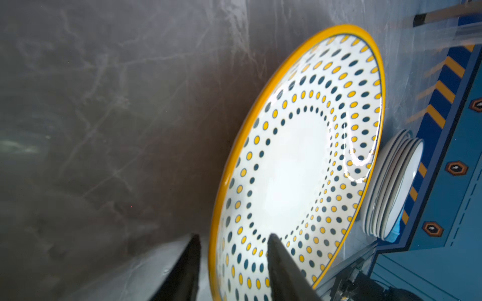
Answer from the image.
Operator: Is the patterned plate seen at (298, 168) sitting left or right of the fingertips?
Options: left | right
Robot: right
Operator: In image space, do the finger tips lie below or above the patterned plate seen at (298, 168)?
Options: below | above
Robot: below
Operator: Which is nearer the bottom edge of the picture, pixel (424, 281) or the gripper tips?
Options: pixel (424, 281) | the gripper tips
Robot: pixel (424, 281)
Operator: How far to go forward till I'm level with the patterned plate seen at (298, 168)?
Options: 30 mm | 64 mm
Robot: 64 mm
